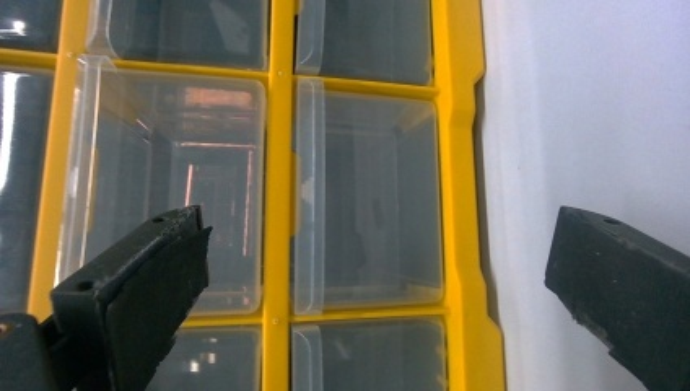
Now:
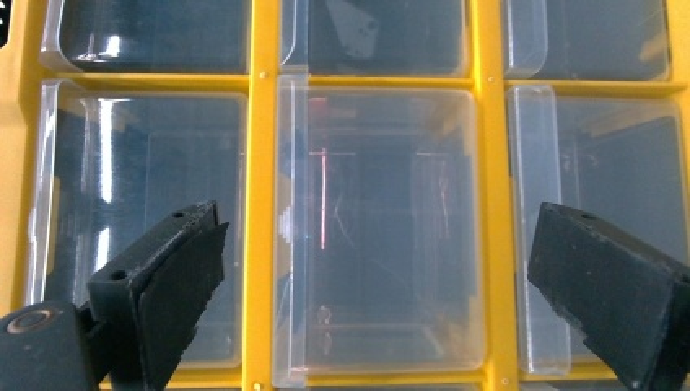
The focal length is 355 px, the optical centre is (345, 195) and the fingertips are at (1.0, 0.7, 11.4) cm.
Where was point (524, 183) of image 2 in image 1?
[300, 165]
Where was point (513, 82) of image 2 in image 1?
[300, 77]
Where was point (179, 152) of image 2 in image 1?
out of view
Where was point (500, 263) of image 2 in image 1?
[277, 227]
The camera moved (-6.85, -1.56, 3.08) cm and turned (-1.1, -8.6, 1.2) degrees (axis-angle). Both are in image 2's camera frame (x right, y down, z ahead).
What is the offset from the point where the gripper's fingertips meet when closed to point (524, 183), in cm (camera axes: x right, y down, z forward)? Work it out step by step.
Same point in image 1: (300, 165)
Lens distortion: small
Without the rotation = (300, 165) rotated by (1.1, 8.6, -1.2) degrees = (353, 159)
Disparity in x = 353 - 524 = -171 px
Pixels from centre = 353 - 345 = 8 px
Depth = (focal length * move right - pixels from centre * move ahead) / disparity = (355 * (-6.85) - 8 * 3.08) / (-171) = (-2431.75 - 24.64) / (-171) = -2456.39 / (-171) = 14.4 cm
Right of the camera = (x - centre x) * depth / focal length = (524 - 345) * 14.4 / 355 = 7.3 cm
Down from the camera = (y - centre y) * depth / focal length = (183 - 195) * 14.4 / 355 = -0.5 cm
Offset = (right, down, depth) - fingertips = (7.3, -0.5, 14.4) - (1.0, 0.7, 11.4) = (6.3, -1.2, 3.0) cm
Is that point where the fingertips would close? no
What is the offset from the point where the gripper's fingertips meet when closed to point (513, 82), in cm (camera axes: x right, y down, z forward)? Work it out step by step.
Same point in image 1: (300, 77)
Lens distortion: small
Without the rotation = (300, 77) rotated by (1.1, 8.6, -1.2) degrees = (351, 71)
Disparity in x = 351 - 513 = -162 px
Pixels from centre = 351 - 345 = 6 px
Depth = (focal length * move right - pixels from centre * move ahead) / disparity = (355 * (-6.85) - 6 * 3.08) / (-162) = (-2431.75 - 18.48) / (-162) = -2450.23 / (-162) = 15.1 cm
Right of the camera = (x - centre x) * depth / focal length = (513 - 345) * 15.1 / 355 = 7.1 cm
Down from the camera = (y - centre y) * depth / focal length = (82 - 195) * 15.1 / 355 = -4.8 cm
Offset = (right, down, depth) - fingertips = (7.1, -4.8, 15.1) - (1.0, 0.7, 11.4) = (6.1, -5.5, 3.7) cm
Is that point where the fingertips would close? no
